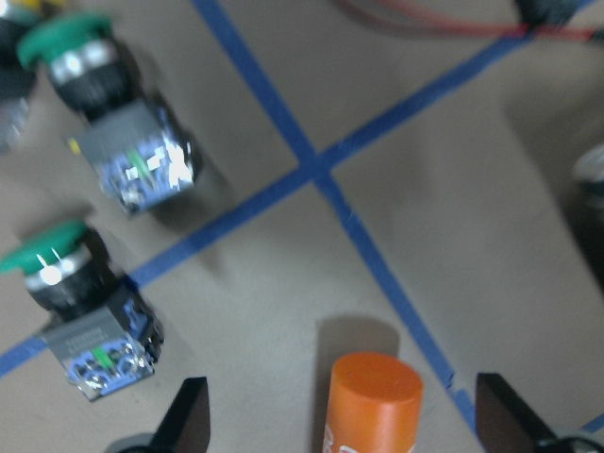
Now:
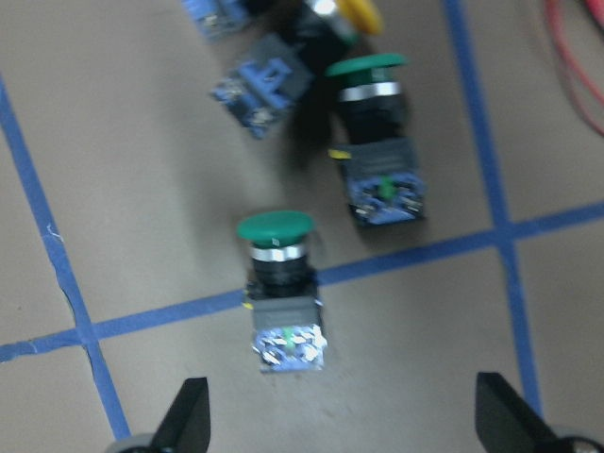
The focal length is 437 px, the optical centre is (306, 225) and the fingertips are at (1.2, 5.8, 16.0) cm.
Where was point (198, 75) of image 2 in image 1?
out of view
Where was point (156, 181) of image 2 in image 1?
out of view
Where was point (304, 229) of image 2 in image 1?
[68, 237]
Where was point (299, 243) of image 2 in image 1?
[73, 253]
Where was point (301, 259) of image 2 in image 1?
[83, 269]
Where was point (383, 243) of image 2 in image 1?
[188, 219]
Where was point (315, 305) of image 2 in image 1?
[120, 313]
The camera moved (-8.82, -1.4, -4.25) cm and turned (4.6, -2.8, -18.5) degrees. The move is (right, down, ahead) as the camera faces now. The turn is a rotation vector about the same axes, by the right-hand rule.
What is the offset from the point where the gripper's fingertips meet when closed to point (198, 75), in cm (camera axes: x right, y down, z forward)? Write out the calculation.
In image 1: out of view, so can't triangulate
Depth by eye ≈ 23.8 cm
Right of the camera = (x - centre x) × depth / focal length = (198 - 306) × 23.8 / 437 = -5.9 cm
Down from the camera = (y - centre y) × depth / focal length = (75 - 225) × 23.8 / 437 = -8.2 cm
Offset = (right, down, depth) - fingertips = (-5.9, -8.2, 23.8) - (1.2, 5.8, 16.0) = (-7.1, -14.0, 7.8) cm
Would the fingertips close on that exact spot? no
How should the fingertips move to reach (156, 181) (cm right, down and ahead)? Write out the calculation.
In image 1: out of view, so can't triangulate
Depth by eye ≈ 24.9 cm
Right of the camera = (x - centre x) × depth / focal length = (156 - 306) × 24.9 / 437 = -8.5 cm
Down from the camera = (y - centre y) × depth / focal length = (181 - 225) × 24.9 / 437 = -2.5 cm
Offset = (right, down, depth) - fingertips = (-8.5, -2.5, 24.9) - (1.2, 5.8, 16.0) = (-9.7, -8.3, 8.9) cm
Would the fingertips close on that exact spot? no
